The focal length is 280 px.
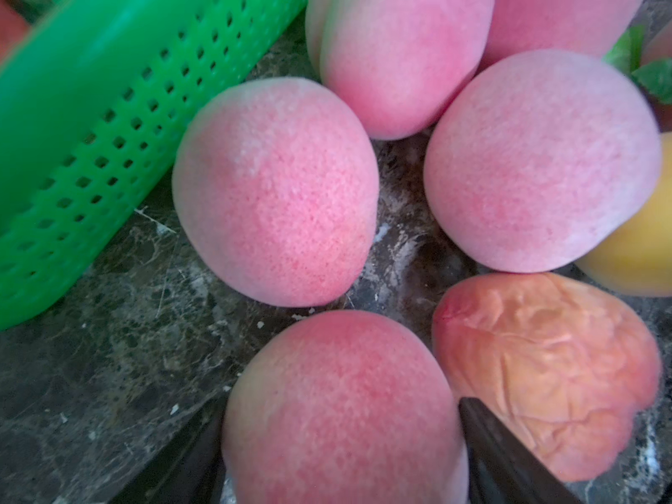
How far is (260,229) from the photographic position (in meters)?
0.081

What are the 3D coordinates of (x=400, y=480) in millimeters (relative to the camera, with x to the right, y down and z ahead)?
(15, 51, 67)

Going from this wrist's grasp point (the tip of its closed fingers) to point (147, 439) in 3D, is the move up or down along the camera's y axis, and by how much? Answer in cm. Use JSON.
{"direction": "down", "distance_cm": 3.0}

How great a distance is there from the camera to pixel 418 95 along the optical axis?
0.105 meters

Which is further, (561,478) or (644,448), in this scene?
(644,448)

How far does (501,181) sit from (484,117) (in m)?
0.021

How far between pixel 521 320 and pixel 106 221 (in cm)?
16.3

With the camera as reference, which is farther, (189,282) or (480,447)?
(189,282)

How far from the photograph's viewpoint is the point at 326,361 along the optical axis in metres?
0.081

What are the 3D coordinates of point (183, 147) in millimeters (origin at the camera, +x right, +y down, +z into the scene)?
(-47, -30, 88)

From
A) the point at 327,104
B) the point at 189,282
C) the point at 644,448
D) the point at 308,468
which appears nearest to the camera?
the point at 308,468

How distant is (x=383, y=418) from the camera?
0.236ft

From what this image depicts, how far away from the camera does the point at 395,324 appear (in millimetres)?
100

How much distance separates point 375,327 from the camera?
0.094m

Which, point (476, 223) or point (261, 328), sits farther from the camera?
point (261, 328)

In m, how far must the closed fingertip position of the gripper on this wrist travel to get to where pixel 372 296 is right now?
0.065

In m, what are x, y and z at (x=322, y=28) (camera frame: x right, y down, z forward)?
(-0.005, -0.080, 0.108)

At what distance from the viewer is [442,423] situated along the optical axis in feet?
0.253

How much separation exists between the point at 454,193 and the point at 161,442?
6.46 inches

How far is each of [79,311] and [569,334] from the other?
199mm

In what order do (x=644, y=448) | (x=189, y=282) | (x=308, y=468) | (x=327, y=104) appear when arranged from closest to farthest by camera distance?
(x=308, y=468)
(x=327, y=104)
(x=189, y=282)
(x=644, y=448)

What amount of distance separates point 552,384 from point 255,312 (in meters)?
0.124

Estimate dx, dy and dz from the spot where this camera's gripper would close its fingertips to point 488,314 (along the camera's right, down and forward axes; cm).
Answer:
(5.7, -2.7, 1.3)

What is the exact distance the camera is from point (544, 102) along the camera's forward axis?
8.6cm

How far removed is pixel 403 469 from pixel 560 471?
0.238ft

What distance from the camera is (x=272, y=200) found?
79mm

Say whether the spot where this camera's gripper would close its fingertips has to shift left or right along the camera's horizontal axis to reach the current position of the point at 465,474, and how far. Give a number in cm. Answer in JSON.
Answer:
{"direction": "right", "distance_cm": 3.5}
